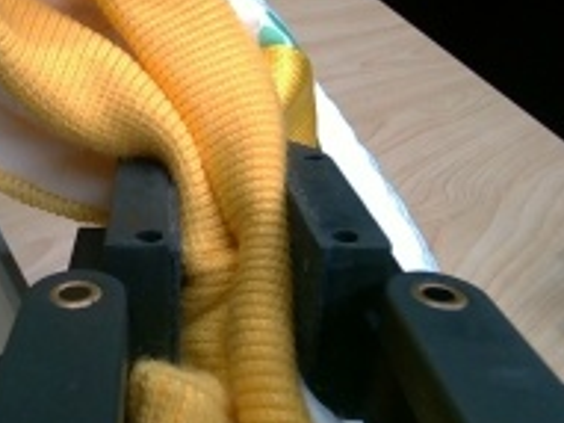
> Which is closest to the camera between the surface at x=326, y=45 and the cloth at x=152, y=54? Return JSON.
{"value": "cloth at x=152, y=54"}
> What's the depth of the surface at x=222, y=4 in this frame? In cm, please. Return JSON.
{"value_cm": 9.9}
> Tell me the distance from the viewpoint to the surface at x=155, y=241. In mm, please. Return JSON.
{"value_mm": 79}
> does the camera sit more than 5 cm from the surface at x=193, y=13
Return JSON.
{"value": true}
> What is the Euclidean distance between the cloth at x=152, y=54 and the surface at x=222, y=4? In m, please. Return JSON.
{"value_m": 0.014}
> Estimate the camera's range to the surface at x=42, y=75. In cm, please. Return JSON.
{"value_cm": 8.9}
